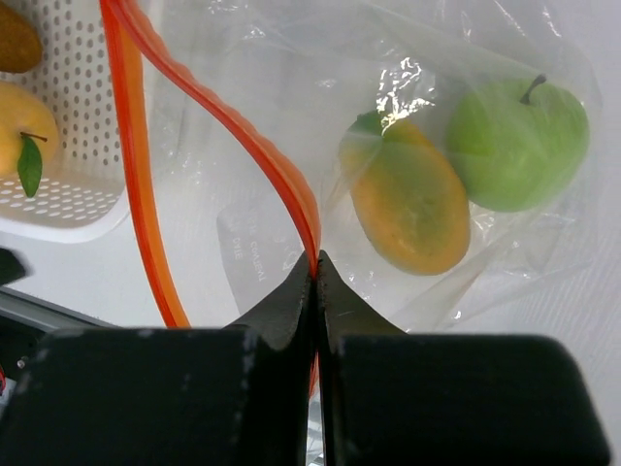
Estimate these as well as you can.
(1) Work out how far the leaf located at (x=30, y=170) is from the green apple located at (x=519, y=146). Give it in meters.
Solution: around 0.378 m
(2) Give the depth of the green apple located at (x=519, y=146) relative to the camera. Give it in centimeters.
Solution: around 25.9 cm
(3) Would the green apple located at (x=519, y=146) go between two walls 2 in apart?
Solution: no
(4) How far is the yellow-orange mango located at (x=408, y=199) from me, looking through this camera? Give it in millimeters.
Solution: around 265 mm
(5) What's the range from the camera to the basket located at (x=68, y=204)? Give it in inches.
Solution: around 12.9 in
